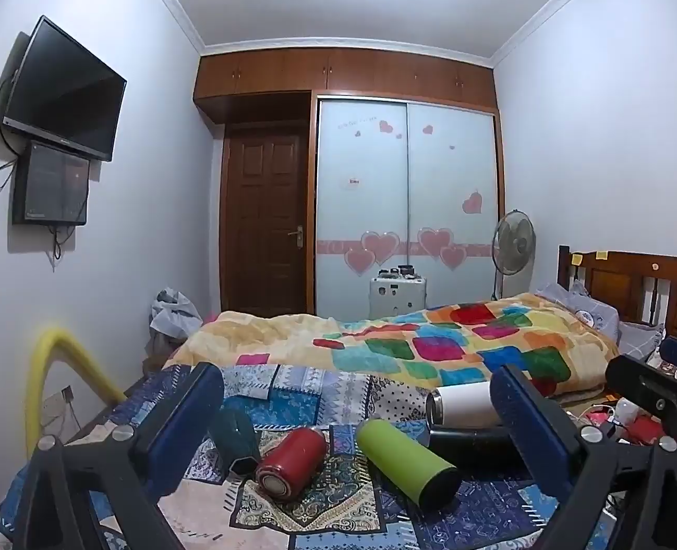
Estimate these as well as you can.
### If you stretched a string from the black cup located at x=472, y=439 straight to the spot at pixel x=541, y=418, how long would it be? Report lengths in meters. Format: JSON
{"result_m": 0.360}

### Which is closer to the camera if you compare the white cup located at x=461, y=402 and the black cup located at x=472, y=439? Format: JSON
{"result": "black cup"}

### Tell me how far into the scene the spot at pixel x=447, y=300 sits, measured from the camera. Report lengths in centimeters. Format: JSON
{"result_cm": 238.3}

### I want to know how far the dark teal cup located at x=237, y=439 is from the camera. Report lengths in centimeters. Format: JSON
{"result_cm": 38.5}

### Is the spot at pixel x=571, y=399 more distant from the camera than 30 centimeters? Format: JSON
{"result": true}

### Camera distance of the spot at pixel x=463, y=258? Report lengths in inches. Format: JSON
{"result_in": 93.0}

